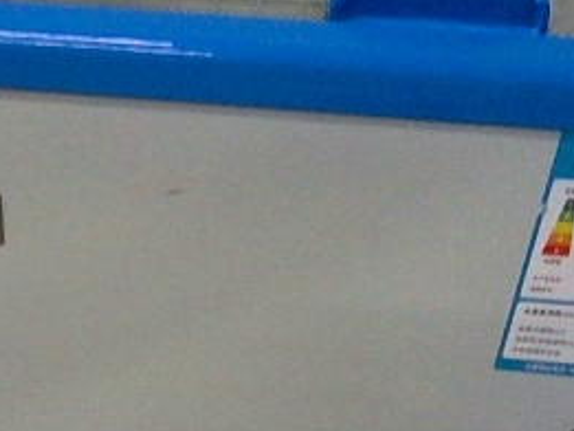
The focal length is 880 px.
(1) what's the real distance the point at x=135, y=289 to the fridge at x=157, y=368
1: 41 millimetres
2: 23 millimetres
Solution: 1
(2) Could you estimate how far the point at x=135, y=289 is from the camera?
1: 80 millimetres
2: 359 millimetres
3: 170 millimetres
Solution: 2
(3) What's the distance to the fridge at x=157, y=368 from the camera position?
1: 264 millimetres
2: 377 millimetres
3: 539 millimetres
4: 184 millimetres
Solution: 2
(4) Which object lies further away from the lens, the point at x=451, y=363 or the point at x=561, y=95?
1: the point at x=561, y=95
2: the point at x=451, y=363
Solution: 2
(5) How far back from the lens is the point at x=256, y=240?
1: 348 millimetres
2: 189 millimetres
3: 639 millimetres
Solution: 1
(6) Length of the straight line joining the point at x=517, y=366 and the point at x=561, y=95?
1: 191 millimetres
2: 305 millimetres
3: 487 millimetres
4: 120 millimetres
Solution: 4
